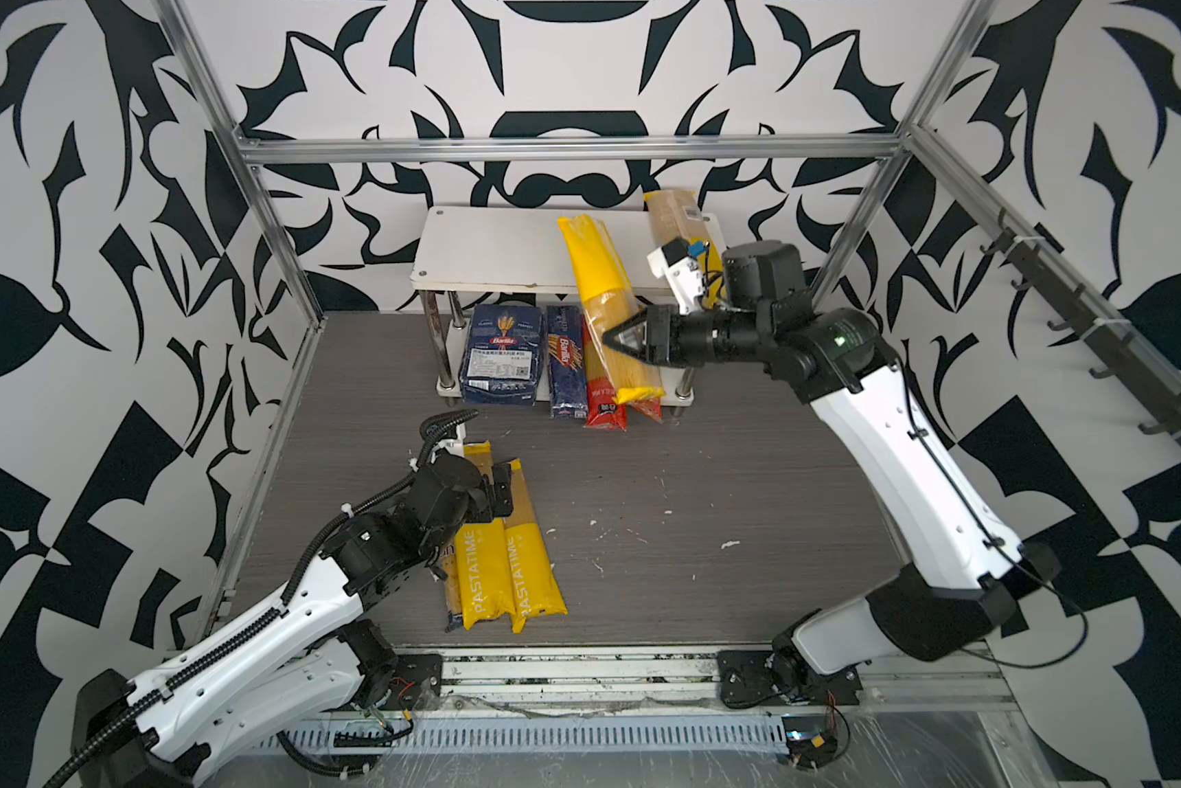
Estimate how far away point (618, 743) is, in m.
0.71
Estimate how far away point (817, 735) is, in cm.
71.3
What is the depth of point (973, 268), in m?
0.80
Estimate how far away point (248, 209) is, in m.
1.02
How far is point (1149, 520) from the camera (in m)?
0.57
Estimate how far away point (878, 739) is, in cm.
70.9
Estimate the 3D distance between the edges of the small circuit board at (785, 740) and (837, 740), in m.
0.07
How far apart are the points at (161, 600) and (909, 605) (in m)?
0.95
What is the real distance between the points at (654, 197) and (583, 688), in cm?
78.8
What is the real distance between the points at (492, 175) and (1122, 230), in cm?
90.3
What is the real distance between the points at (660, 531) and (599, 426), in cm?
20.9
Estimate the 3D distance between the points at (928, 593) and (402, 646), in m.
0.68
